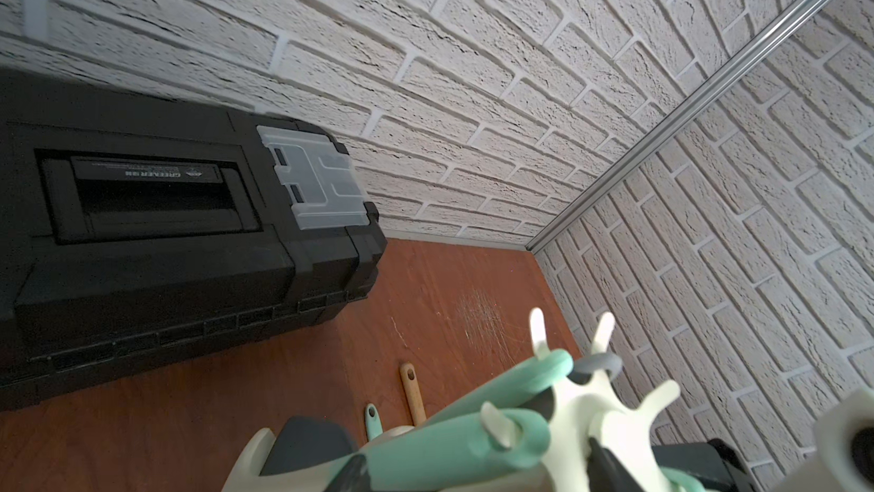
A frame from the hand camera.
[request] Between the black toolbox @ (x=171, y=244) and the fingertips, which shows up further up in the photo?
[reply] the black toolbox @ (x=171, y=244)
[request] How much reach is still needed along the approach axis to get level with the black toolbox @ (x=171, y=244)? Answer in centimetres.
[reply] 19.0
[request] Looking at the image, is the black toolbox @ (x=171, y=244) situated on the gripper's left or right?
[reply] left
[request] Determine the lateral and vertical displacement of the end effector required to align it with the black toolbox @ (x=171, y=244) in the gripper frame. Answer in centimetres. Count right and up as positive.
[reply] (-24.1, -2.6)
